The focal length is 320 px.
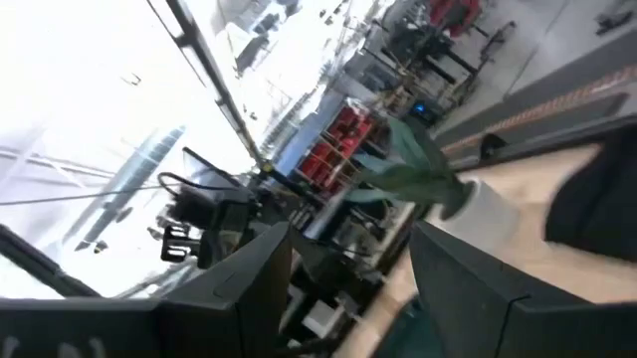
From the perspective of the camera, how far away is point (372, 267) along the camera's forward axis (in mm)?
807

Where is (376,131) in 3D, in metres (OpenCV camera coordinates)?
(0.788, -0.704, 4.591)

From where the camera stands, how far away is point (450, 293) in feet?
0.257

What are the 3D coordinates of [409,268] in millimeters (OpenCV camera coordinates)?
(186, 182, 678)

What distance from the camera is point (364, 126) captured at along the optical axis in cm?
463.5

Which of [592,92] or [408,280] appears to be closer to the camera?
[408,280]

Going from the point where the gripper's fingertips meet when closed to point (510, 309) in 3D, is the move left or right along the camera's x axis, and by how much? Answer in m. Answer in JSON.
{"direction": "right", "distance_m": 0.023}

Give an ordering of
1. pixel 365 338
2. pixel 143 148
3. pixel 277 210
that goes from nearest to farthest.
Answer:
pixel 365 338
pixel 277 210
pixel 143 148

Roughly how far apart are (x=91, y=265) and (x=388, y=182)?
4.314 m

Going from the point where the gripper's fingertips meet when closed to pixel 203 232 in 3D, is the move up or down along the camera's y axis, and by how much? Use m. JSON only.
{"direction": "down", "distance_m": 0.055}

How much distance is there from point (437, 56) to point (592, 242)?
4.613 m

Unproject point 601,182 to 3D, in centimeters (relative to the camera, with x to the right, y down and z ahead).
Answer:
(30.9, 0.1, 35.3)

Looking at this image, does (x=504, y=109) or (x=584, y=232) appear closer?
(x=584, y=232)

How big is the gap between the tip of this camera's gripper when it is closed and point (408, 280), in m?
0.584

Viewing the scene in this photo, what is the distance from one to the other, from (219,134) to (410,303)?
4140mm

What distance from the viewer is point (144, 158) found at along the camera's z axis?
12.259 feet

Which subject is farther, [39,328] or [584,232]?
[584,232]

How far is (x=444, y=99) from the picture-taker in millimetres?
4345

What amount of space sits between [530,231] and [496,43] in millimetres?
4603

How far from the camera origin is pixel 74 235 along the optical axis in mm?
3514

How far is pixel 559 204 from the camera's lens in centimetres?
38.4

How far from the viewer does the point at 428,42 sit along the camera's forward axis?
4.387 metres

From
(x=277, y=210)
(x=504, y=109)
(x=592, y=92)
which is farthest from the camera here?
(x=504, y=109)

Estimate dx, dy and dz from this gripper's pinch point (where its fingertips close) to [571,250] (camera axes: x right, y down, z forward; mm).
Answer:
(269, 58, 248)

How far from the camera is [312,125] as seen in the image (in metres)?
4.771

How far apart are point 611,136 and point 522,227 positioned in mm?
154

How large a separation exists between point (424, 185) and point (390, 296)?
0.292 meters
